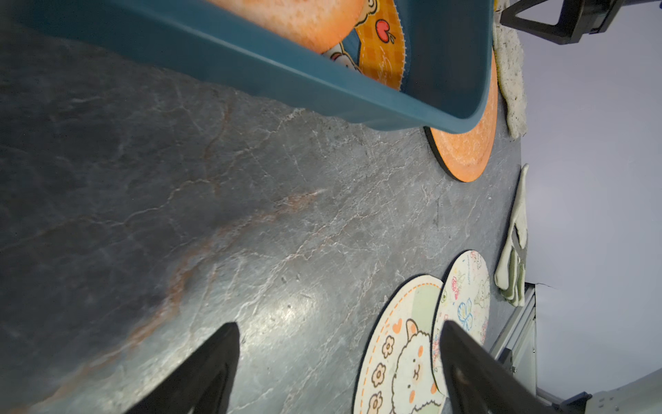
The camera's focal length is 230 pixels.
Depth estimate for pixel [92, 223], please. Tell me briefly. Estimated at 9.2 centimetres.
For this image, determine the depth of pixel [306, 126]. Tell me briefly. Roughly 15.3 centimetres.
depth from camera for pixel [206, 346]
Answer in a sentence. The depth is 7.8 centimetres.
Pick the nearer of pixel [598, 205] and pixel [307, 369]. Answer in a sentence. It looks like pixel [307, 369] is nearer.
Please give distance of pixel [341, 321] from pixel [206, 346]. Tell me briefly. Roughly 11.5 centimetres.
